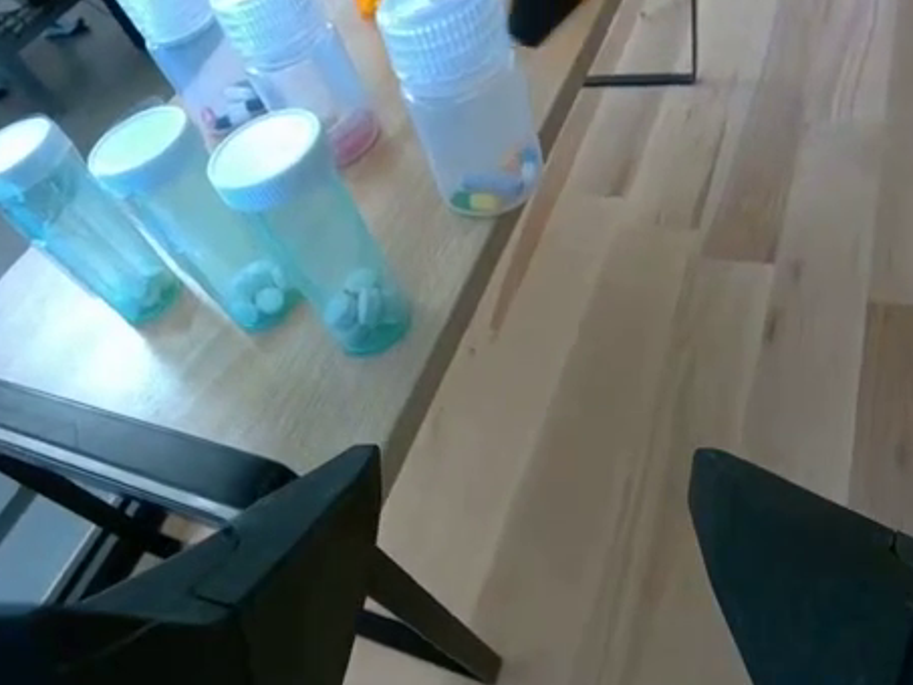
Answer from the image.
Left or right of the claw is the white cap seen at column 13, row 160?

Left

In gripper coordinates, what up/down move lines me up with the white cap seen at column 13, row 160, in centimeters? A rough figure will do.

Up 5 centimeters

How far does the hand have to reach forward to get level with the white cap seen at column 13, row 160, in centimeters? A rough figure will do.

~8 centimeters

